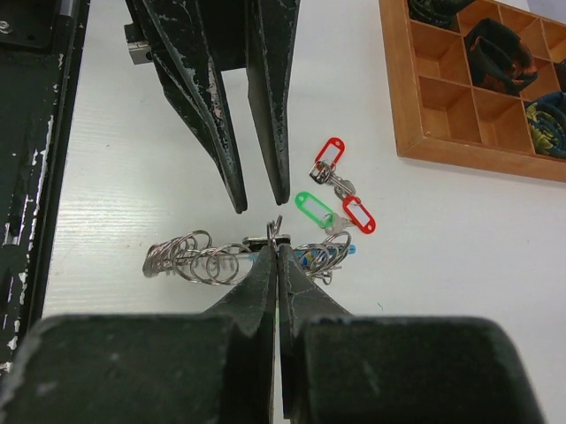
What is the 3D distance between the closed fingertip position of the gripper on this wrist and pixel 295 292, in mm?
58

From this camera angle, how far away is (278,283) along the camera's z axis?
0.106m

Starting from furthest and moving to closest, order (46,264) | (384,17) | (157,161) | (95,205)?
(384,17), (157,161), (95,205), (46,264)

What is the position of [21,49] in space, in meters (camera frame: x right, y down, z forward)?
(-0.243, -0.153, 0.319)

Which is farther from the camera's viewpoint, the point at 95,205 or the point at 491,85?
the point at 491,85

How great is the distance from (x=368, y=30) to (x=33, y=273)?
48.4cm

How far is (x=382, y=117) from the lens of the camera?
436mm

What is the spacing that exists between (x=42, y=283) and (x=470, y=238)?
1.475 ft

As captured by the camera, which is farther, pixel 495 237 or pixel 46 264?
pixel 495 237

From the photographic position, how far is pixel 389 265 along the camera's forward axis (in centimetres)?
37.5

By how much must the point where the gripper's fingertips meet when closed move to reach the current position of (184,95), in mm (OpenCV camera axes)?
(-44, -72, 12)

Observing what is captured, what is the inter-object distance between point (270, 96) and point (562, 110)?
20.29 inches

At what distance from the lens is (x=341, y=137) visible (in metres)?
0.407

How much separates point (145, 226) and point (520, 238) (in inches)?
17.94

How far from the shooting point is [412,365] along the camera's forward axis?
0.102 feet

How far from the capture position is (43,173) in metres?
0.297

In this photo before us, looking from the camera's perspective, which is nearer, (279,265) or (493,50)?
(279,265)

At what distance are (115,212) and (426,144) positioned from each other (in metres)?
0.336

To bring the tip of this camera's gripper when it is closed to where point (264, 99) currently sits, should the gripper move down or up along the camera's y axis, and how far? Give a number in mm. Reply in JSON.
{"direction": "up", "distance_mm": 61}

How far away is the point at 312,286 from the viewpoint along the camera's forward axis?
0.097 meters

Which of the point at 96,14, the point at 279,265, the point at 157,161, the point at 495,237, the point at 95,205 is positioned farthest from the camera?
the point at 495,237

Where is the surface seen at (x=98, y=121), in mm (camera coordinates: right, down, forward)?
(-176, -87, 326)

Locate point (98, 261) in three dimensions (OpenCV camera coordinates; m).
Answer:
(-0.156, 0.041, 0.291)

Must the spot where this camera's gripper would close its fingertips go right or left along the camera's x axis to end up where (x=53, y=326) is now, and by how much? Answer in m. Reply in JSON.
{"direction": "left", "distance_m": 0.021}

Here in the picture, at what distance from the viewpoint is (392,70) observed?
1.486 feet

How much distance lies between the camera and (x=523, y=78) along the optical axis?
43.7 cm

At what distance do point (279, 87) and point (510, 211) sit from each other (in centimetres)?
44.8
